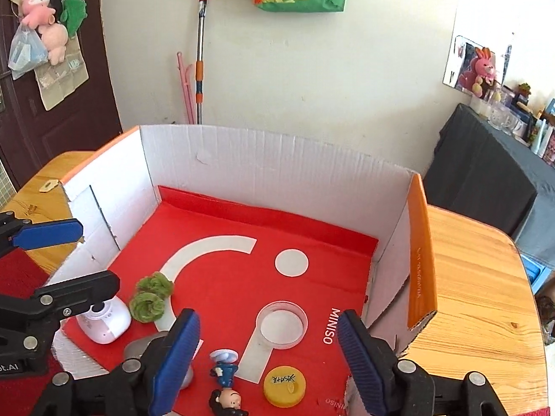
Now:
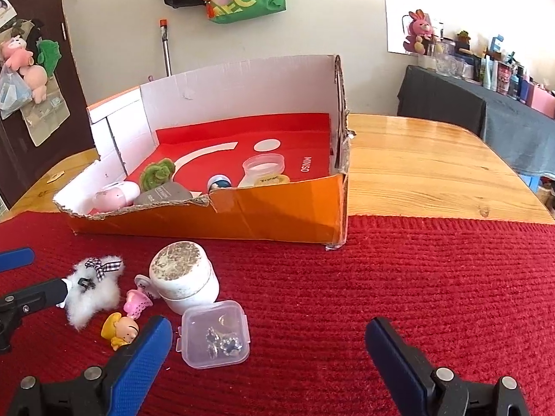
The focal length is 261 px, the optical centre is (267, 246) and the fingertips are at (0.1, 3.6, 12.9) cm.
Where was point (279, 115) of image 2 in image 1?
[316, 221]
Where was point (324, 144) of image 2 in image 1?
[359, 286]
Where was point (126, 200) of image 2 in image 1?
[114, 337]
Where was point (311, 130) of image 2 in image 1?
[349, 249]
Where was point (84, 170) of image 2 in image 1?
[65, 260]
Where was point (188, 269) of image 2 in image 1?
out of view
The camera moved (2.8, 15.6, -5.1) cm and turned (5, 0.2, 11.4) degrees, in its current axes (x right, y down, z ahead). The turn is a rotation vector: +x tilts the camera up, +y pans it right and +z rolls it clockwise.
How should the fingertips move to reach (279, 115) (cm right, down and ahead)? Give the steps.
In image 1: (316, 221)
Lens distortion: too large to triangulate
Depth ≈ 30.3 cm
Right of the camera ≈ 1.6 cm
Down from the camera ≈ -16.8 cm
From the fingertips = (right, down, depth) - fingertips = (1.6, -16.8, 30.3) - (0.1, 3.6, 12.9) = (1.5, -20.4, 17.4) cm
Would the fingertips close on that exact spot? no
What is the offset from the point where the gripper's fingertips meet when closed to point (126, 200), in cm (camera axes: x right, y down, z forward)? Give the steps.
In image 1: (114, 337)
Lens distortion: too large to triangulate
Depth ≈ 22.0 cm
Right of the camera ≈ -13.4 cm
Down from the camera ≈ -4.4 cm
From the fingertips = (right, down, depth) - fingertips = (-13.4, -4.4, 22.0) - (0.1, 3.6, 12.9) = (-13.5, -8.0, 9.1) cm
Would the fingertips close on that exact spot? no
